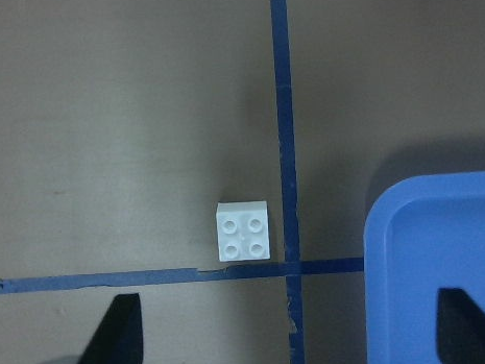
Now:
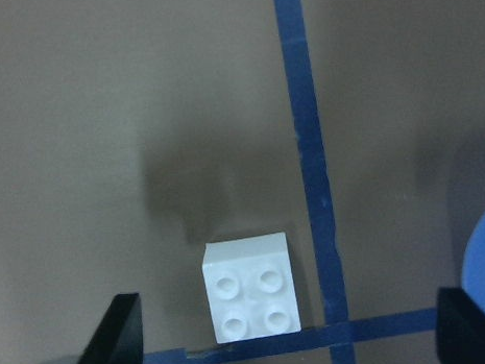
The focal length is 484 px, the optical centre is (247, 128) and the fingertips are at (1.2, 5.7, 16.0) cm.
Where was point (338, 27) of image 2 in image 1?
[310, 81]
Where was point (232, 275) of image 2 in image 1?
[233, 220]
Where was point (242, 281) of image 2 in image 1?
[239, 224]
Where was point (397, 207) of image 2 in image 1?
[336, 191]
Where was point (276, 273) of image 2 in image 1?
[259, 221]
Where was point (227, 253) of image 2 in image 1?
[231, 209]
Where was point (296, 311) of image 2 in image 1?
[268, 245]
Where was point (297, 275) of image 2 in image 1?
[271, 228]
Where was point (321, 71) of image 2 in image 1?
[298, 106]
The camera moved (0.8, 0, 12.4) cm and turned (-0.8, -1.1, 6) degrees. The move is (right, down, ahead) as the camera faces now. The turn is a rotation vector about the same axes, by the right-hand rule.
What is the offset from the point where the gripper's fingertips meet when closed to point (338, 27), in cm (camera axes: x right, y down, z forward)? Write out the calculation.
In image 1: (310, 81)
Lens distortion: small
Corrected for the turn = (310, 81) rotated by (0.8, 1.1, -6) degrees = (314, 67)
Shift in y = 67 - 27 = 40 px
Pixels from centre = 67 - 128 = -61 px
Depth = (focal length * move down - pixels from centre * move ahead) / shift = (484 * 0 - (-61) * 12.4) / 40 = (0 - (-756.4)) / 40 = 756.4 / 40 = 18.9 cm
Right of the camera = (x - centre x) * depth / focal length = (338 - 247) * 18.9 / 484 = 3.6 cm
Down from the camera = (y - centre y) * depth / focal length = (27 - 128) * 18.9 / 484 = -3.9 cm
From the fingertips = (right, down, depth) - fingertips = (3.6, -3.9, 18.9) - (1.2, 5.7, 16.0) = (2.4, -9.6, 2.9) cm
If I closed now, would that point be between the fingertips? no
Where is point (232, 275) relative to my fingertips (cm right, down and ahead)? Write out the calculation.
In image 1: (233, 220)
Lens distortion: small
Corrected for the turn = (233, 220) rotated by (0.8, 1.1, -6) degrees = (252, 213)
Shift in y = 213 - 275 = -62 px
Pixels from centre = 213 - 128 = 85 px
Depth = (focal length * move down - pixels from centre * move ahead) / shift = (484 * 0 - 85 * 12.4) / (-62) = (0 - 1054) / (-62) = -1054 / (-62) = 17.0 cm
Right of the camera = (x - centre x) * depth / focal length = (232 - 247) * 17.0 / 484 = -0.5 cm
Down from the camera = (y - centre y) * depth / focal length = (275 - 128) * 17.0 / 484 = 5.2 cm
From the fingertips = (right, down, depth) - fingertips = (-0.5, 5.2, 17.0) - (1.2, 5.7, 16.0) = (-1.7, -0.5, 1.0) cm
If I closed now, would that point be between the fingertips? maybe
